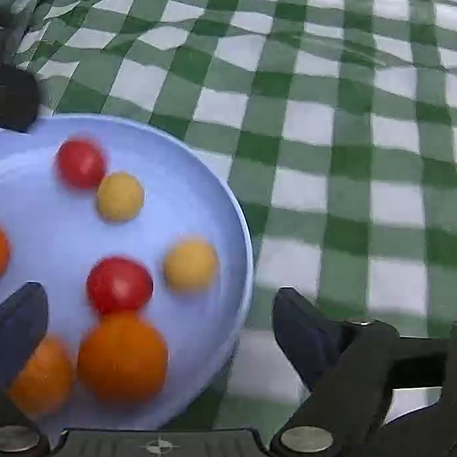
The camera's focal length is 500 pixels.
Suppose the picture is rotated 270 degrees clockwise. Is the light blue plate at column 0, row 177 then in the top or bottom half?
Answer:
bottom
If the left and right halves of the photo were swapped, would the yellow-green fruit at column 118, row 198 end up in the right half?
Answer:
yes
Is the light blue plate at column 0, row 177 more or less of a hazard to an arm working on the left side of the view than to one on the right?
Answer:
more
